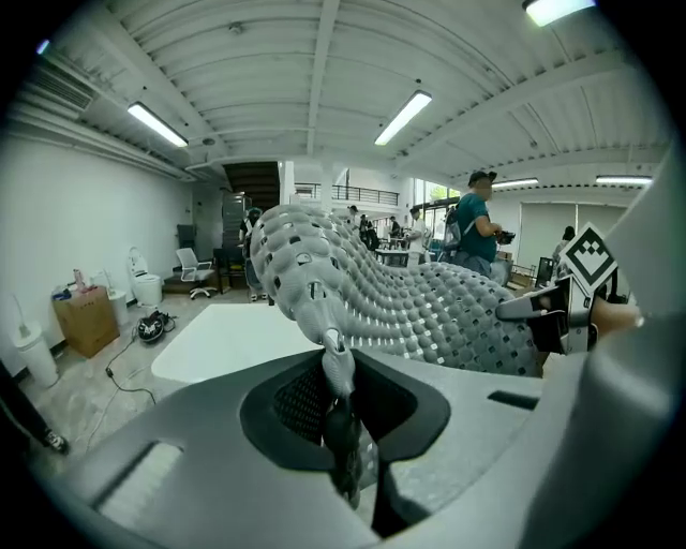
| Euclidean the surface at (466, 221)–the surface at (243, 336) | 170cm. |
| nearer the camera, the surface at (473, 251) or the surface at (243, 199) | The surface at (473, 251). |
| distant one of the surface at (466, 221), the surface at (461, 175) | The surface at (461, 175). |
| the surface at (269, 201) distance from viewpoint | 417cm. |
